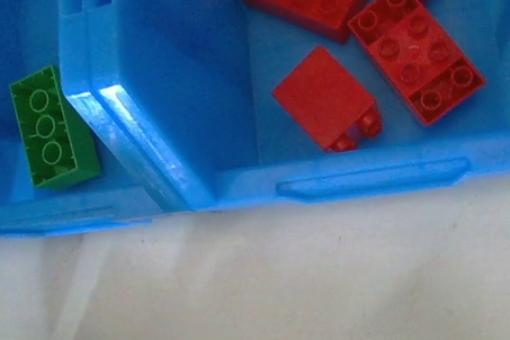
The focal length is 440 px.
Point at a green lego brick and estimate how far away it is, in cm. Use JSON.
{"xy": [57, 139], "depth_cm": 24.8}
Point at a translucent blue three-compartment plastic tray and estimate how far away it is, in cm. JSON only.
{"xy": [170, 65], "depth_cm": 16.3}
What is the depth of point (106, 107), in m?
0.142
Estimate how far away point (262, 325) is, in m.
0.236
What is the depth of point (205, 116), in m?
0.185
